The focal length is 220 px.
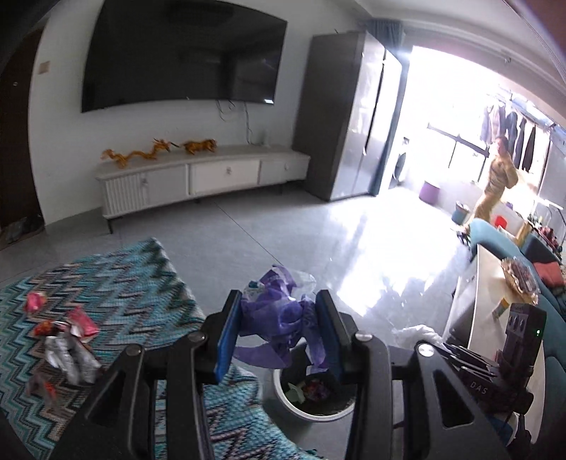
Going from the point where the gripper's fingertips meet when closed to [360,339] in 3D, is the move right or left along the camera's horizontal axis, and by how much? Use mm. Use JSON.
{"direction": "right", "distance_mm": 31}

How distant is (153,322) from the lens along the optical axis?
297 mm

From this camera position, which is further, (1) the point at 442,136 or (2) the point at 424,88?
(1) the point at 442,136

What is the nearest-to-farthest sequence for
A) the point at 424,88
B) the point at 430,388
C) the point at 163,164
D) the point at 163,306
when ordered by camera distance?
1. the point at 430,388
2. the point at 163,306
3. the point at 163,164
4. the point at 424,88

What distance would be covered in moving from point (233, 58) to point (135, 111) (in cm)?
83.1

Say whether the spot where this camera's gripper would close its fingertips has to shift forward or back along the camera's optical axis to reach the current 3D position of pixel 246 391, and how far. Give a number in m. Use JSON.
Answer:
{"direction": "forward", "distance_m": 0.109}

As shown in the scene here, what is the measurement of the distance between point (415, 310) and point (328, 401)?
0.839 meters

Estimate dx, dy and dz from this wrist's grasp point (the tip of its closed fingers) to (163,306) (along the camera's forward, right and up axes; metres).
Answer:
(0.196, -0.202, -0.083)

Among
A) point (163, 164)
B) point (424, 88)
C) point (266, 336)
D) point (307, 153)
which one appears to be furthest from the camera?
point (424, 88)

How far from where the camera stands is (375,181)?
8.250ft

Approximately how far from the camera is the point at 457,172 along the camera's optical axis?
269.2 cm

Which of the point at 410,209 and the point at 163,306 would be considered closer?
the point at 163,306

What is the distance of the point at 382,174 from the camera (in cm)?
244.3

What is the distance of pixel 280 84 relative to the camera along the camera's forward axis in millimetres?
1671

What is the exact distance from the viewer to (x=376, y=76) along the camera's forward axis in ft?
4.873

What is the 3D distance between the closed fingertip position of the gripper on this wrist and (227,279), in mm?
970

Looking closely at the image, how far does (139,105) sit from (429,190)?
4.007 metres

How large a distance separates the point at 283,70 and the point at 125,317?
2173mm

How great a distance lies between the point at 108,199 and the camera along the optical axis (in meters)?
1.031

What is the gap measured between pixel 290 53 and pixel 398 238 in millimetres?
2023

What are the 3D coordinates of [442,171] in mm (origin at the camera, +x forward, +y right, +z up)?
(2908, 2878, 1191)

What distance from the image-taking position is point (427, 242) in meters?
1.805

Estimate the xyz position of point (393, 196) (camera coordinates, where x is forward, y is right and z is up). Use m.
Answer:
(2.827, 1.654, 0.607)

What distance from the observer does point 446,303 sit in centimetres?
110.7

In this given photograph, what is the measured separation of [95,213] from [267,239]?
53.40 inches

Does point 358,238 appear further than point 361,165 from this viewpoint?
No

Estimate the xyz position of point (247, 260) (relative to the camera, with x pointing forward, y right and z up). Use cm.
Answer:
(119.1, -17.7, -12.2)
